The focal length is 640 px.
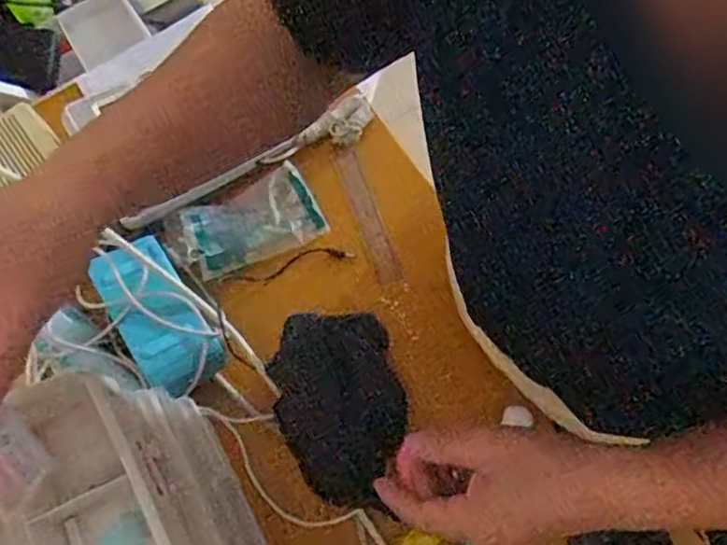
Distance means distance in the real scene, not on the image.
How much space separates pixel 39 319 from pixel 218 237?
33.9 cm

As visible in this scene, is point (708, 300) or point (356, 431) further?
point (356, 431)

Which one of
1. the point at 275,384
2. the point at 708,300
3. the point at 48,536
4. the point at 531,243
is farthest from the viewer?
the point at 275,384

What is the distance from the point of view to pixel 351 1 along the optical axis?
0.370m

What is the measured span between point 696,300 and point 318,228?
0.358 meters

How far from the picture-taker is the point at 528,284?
0.475m

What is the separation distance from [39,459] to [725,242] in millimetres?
409

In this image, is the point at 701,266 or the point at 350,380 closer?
the point at 701,266

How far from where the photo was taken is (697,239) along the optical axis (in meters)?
0.413

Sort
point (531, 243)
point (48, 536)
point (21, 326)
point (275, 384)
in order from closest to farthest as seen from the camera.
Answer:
point (21, 326)
point (48, 536)
point (531, 243)
point (275, 384)

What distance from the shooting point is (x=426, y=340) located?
2.023 feet

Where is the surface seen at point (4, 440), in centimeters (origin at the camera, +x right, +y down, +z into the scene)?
(-16.5, 7.7, 29.7)

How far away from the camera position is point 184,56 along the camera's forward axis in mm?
374

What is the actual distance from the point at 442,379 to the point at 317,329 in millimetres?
125

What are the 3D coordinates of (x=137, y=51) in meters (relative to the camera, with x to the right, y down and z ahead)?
(-0.264, -0.258, 0.753)

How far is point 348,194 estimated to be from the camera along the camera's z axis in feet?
2.163

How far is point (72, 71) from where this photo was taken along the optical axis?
860 mm

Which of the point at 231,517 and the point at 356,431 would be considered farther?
the point at 356,431

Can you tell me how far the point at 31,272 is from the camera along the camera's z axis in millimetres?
294

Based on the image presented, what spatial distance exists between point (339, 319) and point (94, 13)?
1.869 feet

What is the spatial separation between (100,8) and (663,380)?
0.818 m

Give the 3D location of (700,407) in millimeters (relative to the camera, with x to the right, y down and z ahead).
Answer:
(210, 84, 403)

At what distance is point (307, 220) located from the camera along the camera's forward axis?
2.141 ft
